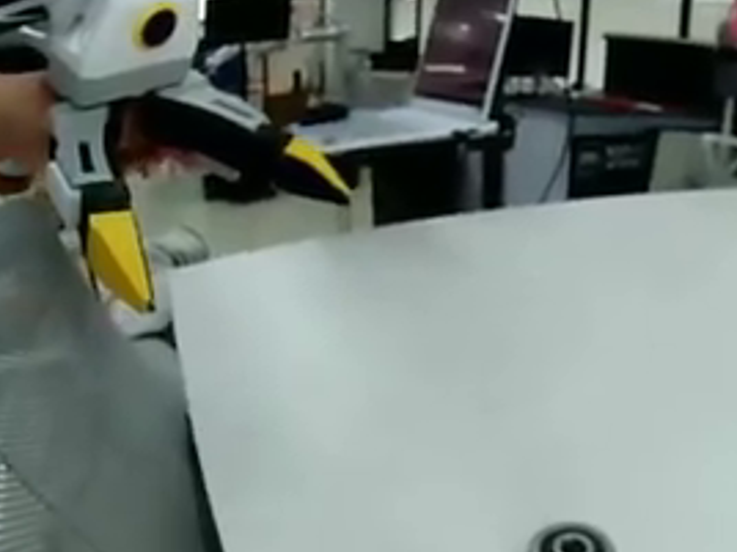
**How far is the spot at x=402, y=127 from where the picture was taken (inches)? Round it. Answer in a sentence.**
Looking through the camera, the spot at x=402, y=127 is about 33 inches away.

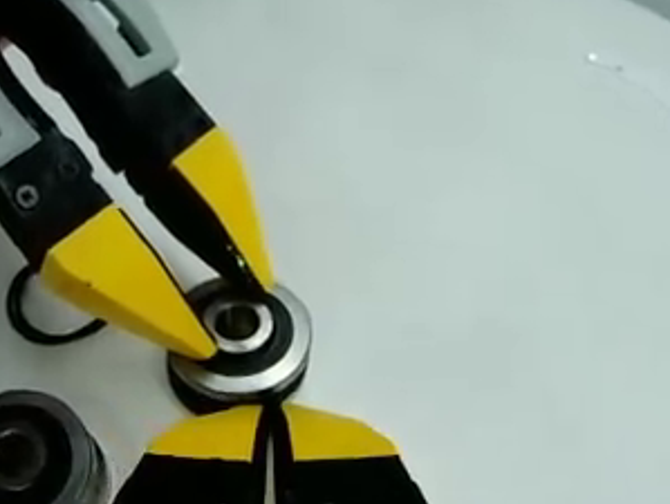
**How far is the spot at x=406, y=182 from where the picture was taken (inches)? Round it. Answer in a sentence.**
Looking through the camera, the spot at x=406, y=182 is about 9 inches away.

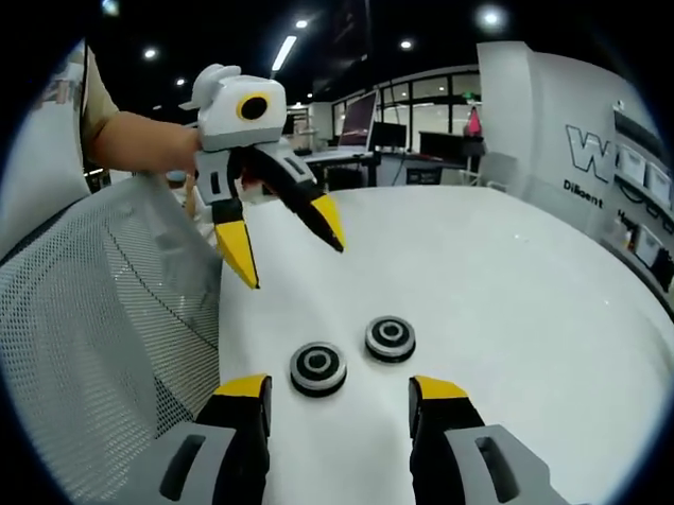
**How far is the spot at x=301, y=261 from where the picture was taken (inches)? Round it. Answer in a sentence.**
Looking through the camera, the spot at x=301, y=261 is about 12 inches away.

